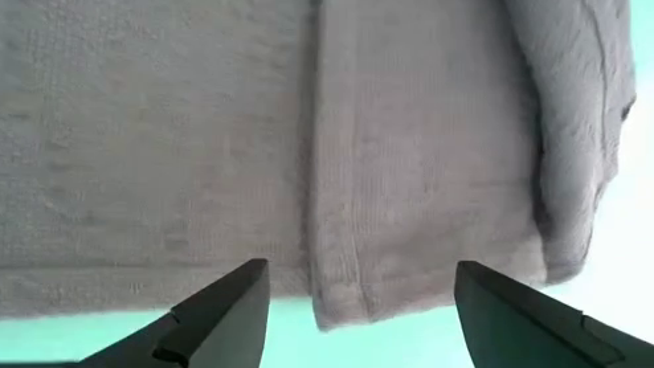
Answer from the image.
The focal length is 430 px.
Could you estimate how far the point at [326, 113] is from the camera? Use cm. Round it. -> 16 cm.
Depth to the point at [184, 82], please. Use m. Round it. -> 0.15 m.
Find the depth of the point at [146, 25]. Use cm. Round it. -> 14 cm.
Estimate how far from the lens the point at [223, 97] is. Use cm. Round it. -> 15 cm.
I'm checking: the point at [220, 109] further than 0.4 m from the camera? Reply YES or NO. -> NO.
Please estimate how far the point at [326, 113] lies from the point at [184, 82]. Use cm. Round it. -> 5 cm.
